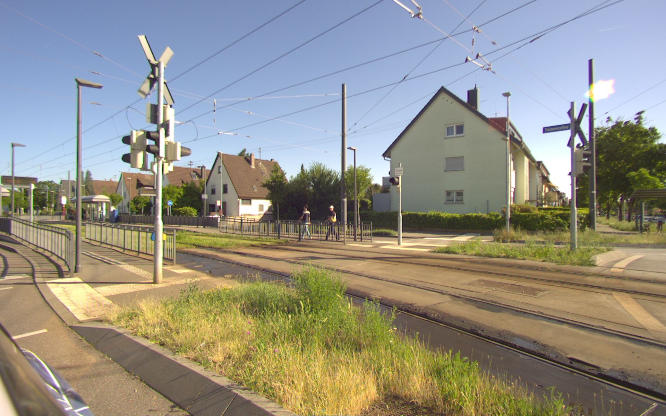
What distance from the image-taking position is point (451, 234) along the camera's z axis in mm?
23458

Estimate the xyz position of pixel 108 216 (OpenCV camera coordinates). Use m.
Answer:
(-24.52, 1.01, 38.70)

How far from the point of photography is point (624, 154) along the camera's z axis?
36.2 metres

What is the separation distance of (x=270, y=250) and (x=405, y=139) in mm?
21803

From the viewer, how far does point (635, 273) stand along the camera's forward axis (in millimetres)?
7915

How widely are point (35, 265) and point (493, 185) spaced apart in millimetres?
27897

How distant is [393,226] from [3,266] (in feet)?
72.8

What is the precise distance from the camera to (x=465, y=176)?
28672 mm

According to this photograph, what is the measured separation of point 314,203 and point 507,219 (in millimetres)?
16325

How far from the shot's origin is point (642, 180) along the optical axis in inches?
1199

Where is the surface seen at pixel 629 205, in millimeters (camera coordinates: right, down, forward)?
(33309, -113, 38283)

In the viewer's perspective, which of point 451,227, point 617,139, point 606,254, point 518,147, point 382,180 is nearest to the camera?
point 606,254

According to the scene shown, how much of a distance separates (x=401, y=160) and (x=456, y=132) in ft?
17.1

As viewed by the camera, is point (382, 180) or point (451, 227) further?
point (382, 180)

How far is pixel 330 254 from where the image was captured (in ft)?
39.9

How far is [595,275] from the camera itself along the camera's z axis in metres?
7.72

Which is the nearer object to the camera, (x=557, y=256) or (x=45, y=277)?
(x=45, y=277)

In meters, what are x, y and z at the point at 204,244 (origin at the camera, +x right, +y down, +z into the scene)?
(-5.31, 1.58, 14.94)

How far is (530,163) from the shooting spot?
122ft

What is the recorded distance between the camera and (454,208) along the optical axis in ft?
95.5

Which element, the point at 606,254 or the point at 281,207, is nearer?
the point at 606,254

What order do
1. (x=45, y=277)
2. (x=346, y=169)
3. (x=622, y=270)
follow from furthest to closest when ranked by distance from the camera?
(x=346, y=169)
(x=622, y=270)
(x=45, y=277)

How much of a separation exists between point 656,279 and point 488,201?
70.6 feet
